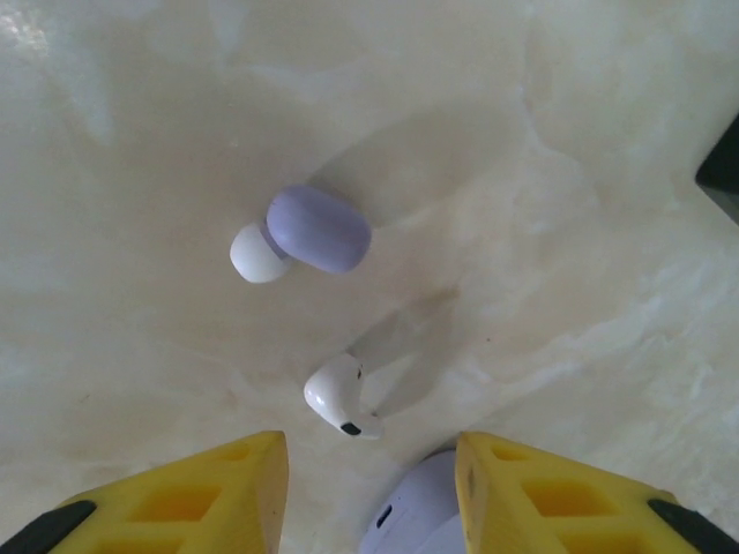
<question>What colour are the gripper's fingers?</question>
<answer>The gripper's fingers are yellow with black tips at the outer ends.</answer>
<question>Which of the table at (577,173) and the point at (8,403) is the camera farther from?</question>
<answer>The table at (577,173)</answer>
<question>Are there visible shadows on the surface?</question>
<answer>Yes, the objects cast soft shadows toward the upper right.</answer>
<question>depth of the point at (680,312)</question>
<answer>162 mm</answer>
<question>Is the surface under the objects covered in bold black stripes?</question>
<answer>No, it has a pale marbled pattern.</answer>
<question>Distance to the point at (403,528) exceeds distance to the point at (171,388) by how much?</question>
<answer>30 mm</answer>
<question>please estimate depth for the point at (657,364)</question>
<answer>172 mm</answer>
